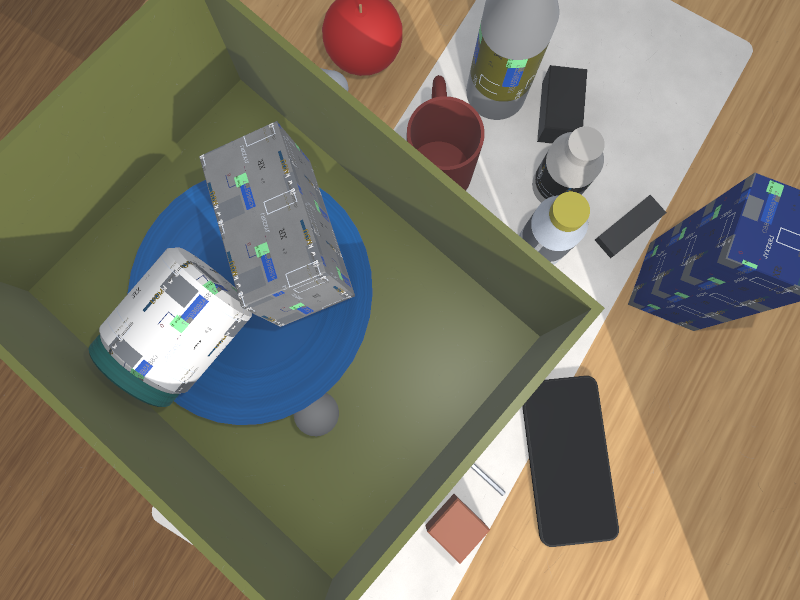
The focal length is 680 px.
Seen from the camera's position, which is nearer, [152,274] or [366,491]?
[152,274]

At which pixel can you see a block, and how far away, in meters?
[630, 226], 0.641 meters

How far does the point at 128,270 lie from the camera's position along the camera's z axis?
639mm

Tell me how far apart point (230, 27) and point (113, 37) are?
0.313ft

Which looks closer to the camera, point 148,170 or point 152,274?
point 152,274

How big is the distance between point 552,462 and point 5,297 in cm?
49.0

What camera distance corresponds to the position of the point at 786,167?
2.186ft

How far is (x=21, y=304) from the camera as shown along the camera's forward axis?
58.0cm

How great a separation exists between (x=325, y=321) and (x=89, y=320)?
0.739 ft

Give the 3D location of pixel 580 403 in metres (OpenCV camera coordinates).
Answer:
(0.165, 0.094, 0.617)

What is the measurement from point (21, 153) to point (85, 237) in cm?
15.4

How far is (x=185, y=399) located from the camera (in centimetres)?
60.3

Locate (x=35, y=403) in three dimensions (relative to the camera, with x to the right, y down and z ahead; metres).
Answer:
(-0.805, 0.229, 1.493)

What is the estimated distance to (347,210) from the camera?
0.65 m

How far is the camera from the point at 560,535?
0.60m

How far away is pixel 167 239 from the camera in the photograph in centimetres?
62.9

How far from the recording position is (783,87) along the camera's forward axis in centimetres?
68.0

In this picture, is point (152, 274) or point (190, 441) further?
point (190, 441)
